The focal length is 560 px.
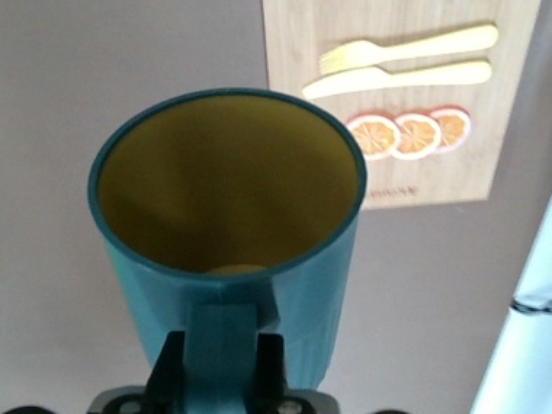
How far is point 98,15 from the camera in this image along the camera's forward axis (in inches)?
18.83

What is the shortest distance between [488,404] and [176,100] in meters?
1.068

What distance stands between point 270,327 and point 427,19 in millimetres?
400

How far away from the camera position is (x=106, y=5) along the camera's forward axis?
1.549ft

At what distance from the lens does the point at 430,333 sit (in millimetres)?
879

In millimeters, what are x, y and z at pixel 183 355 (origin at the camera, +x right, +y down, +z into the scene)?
(-23, 37, 141)

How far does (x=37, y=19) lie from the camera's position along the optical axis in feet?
1.564

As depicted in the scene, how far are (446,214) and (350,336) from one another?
279 millimetres

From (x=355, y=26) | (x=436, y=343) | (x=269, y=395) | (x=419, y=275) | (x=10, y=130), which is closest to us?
(x=269, y=395)

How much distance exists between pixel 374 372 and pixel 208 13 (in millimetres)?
685

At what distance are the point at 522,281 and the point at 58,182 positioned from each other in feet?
2.053

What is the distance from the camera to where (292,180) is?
0.201 meters

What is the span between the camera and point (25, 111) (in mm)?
546

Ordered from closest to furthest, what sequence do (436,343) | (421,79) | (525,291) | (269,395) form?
(269,395) → (421,79) → (525,291) → (436,343)

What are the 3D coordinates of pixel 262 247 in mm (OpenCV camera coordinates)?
(-6, 16, 230)

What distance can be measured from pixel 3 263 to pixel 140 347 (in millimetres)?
256

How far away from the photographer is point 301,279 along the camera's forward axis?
0.150 m

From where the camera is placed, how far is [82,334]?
837mm

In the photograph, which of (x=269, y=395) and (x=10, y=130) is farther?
(x=10, y=130)

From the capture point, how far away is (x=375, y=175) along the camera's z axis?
0.615 metres

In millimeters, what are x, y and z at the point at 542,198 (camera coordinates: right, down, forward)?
(316, -11, 674)

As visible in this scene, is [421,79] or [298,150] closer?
[298,150]

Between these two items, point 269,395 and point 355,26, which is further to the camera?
point 355,26
